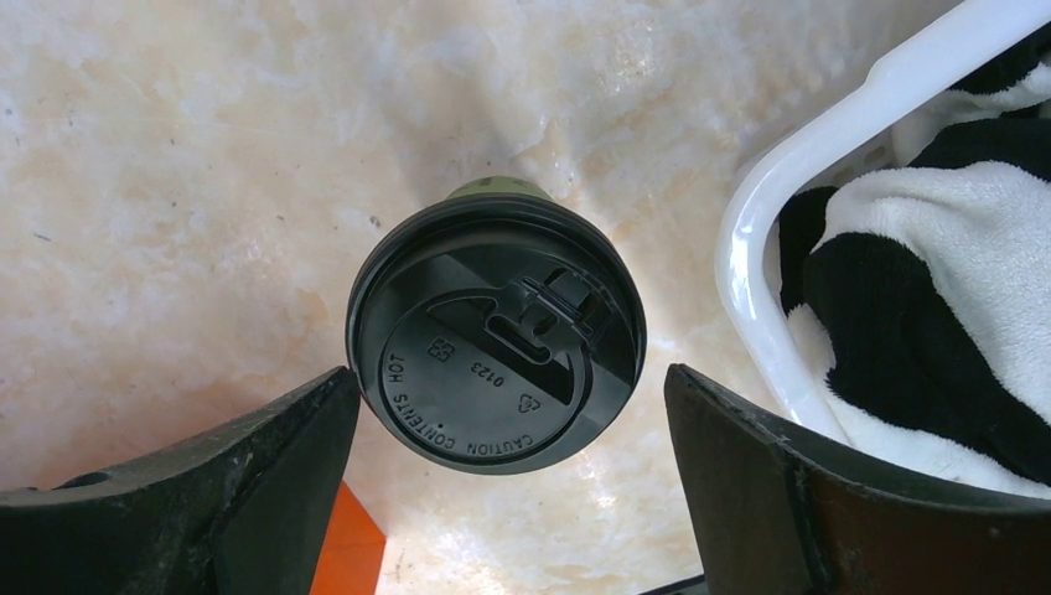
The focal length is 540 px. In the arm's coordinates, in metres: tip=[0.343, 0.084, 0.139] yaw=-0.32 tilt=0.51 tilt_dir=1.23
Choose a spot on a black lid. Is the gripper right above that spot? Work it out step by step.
Black lid: at (497, 325)
Where the gripper would land: (511, 375)
Offset right in the picture ~ -0.003 m
Offset up in the picture ~ 0.018 m
Picture right, in the arm's axes = (cos(yaw), sin(yaw)) = (cos(-0.32), sin(-0.32)) = (0.949, -0.315)
Picture up, in the arm's axes = (-sin(yaw), cos(yaw)) = (0.315, 0.949)
Move = offset right * picture right + offset up * picture up = -0.003 * (0.949, -0.315) + 0.018 * (0.315, 0.949) = (0.003, 0.018) m
New position = tip + move = (0.343, 0.084) + (0.003, 0.018) = (0.346, 0.102) m
Length of the move = sqrt(0.003**2 + 0.018**2) = 0.018 m
Lined up (within 0.02 m)? 0.018 < 0.02, so yes
